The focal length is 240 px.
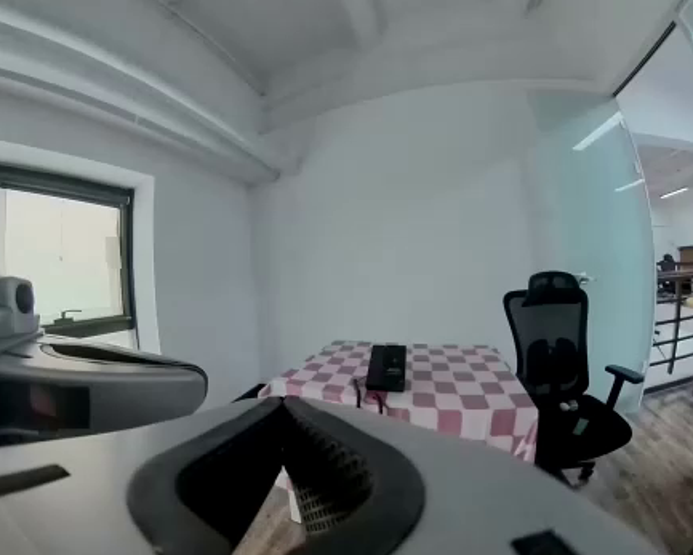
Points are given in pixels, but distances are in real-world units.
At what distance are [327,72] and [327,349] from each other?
7.872 feet

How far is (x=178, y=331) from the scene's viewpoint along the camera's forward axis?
1.235 m

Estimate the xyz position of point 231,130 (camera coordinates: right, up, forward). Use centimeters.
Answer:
(-66.3, 91.9, 122.6)

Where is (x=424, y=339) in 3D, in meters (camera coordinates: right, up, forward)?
(0.566, -0.438, 1.734)

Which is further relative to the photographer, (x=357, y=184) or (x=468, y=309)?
(x=357, y=184)

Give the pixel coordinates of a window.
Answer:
(63, 258)

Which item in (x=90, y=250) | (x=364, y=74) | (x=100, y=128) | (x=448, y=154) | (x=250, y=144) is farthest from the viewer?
(x=364, y=74)

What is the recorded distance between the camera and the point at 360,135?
5.891 feet

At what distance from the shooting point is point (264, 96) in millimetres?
2085

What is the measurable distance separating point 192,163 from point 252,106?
43.28 inches

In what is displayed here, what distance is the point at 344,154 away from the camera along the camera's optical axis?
1.831 metres

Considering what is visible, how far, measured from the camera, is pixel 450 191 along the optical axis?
1.661 metres

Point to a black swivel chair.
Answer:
[564, 367]

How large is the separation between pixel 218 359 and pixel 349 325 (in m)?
1.031

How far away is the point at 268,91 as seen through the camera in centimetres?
207.7

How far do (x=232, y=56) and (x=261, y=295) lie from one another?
7.586 feet

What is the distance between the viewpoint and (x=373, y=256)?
5.942 feet

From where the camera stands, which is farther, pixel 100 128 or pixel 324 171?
pixel 324 171

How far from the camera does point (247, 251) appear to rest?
1.984 meters
